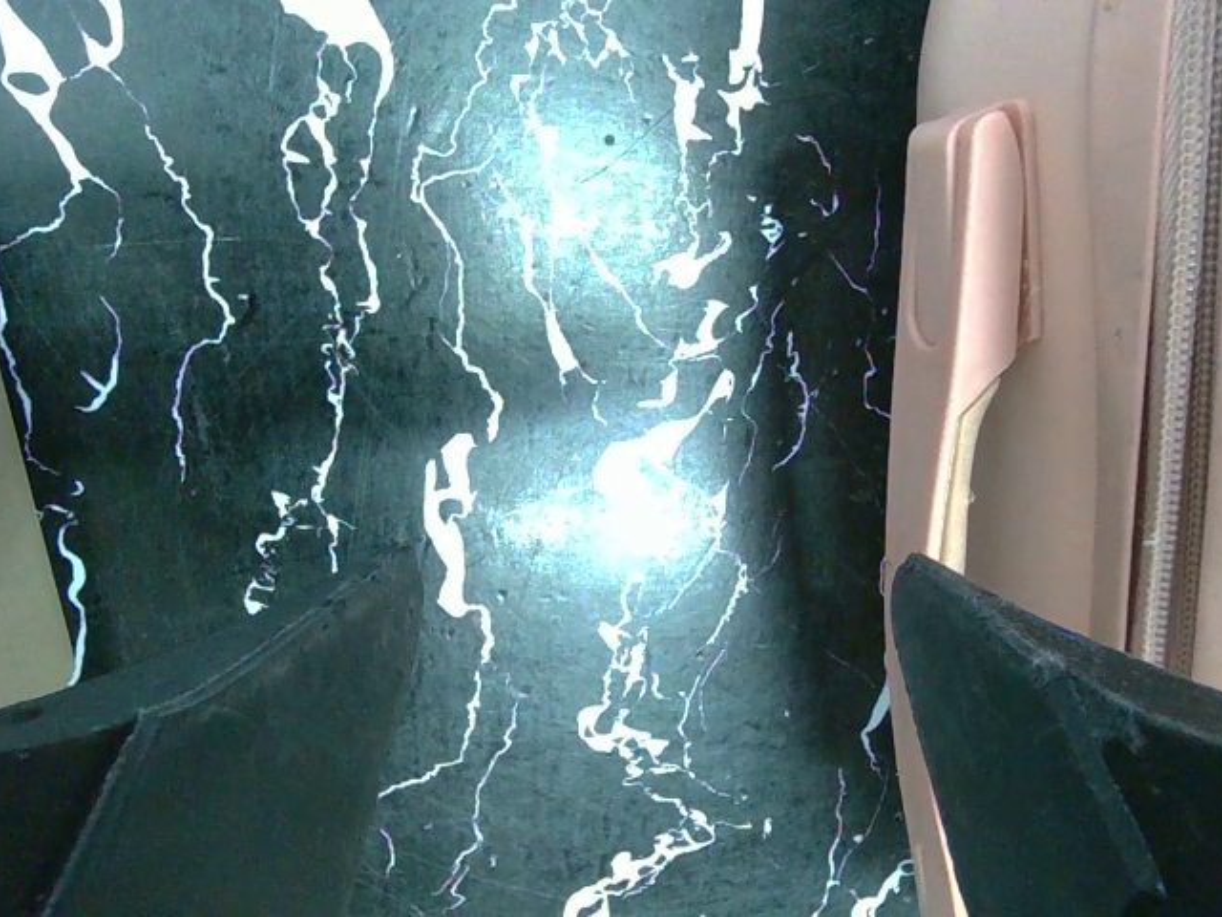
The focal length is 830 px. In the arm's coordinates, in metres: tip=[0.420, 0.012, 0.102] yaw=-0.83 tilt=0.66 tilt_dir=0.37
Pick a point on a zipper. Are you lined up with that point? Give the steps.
Zipper: at (1167, 553)
Where the gripper would land if it went straight down: (575, 453)
Error right in the picture: about 0.075 m
Error up in the picture: about 0.008 m (measured parallel to the ground, though from here the point appears below the landing spot)
Picture right, in the arm's axes = (cos(yaw), sin(yaw)) = (cos(-0.83), sin(-0.83)) = (0.675, -0.738)
Picture up, in the arm's axes = (-sin(yaw), cos(yaw)) = (0.738, 0.675)
Move = error right * picture right + error up * picture up = 0.075 * (0.675, -0.738) + 0.008 * (0.738, 0.675) = (0.057, -0.050) m
Goal = tip + move = (0.420, 0.012) + (0.057, -0.050) = (0.477, -0.038) m
Distance to move = sqrt(0.057^2 + (-0.050)^2) = 0.076 m
Lined up (within 0.02 m)? 0.076 >= 0.02, so no
